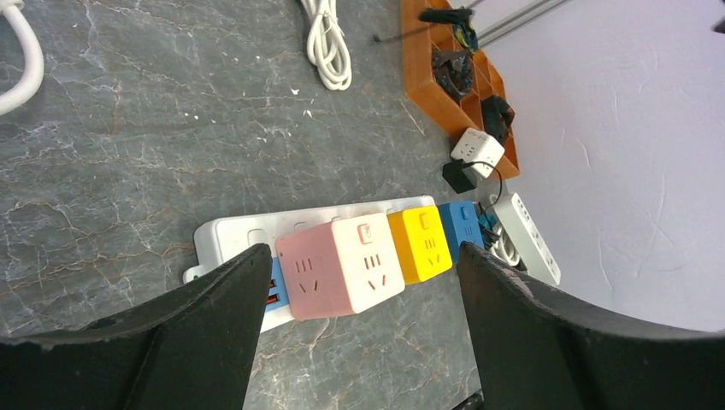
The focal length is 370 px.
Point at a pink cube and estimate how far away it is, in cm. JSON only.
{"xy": [342, 265], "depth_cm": 22.5}
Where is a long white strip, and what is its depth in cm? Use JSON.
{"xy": [229, 237], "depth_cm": 23.7}
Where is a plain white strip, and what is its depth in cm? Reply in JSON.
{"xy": [527, 235], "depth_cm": 57.4}
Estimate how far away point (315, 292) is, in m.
0.24
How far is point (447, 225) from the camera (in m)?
0.36
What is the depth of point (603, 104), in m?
0.76
